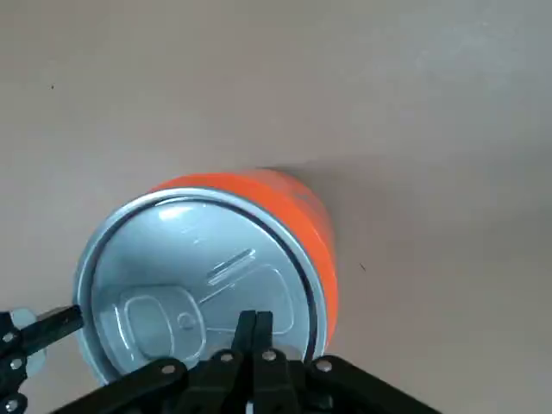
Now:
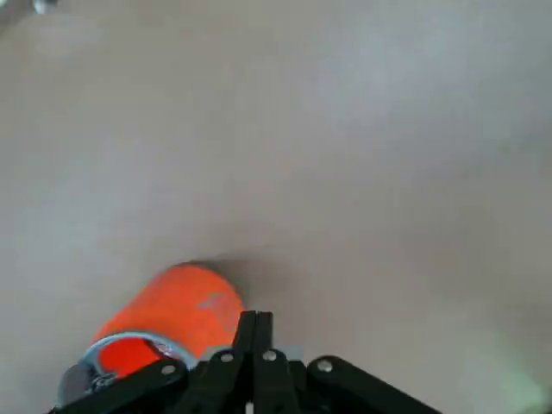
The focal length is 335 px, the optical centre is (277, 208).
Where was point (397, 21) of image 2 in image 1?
out of view
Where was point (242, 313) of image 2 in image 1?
on the gripper
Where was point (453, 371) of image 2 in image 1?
out of view
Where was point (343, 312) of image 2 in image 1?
[490, 261]
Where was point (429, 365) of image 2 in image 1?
out of view
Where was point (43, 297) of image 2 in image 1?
[59, 203]
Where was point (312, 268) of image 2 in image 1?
[450, 188]
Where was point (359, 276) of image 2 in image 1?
[522, 206]
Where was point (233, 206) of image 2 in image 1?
[340, 84]
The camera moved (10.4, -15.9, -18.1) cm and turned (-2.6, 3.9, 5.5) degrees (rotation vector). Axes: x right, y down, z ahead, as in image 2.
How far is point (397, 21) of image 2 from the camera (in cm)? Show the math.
Same point in image 1: out of view, so can't triangulate
Depth by eye ≈ 49.3 cm
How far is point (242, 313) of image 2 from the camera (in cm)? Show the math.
Same point in image 1: it moves with the camera, so can't triangulate
Depth by eye ≈ 14.4 cm
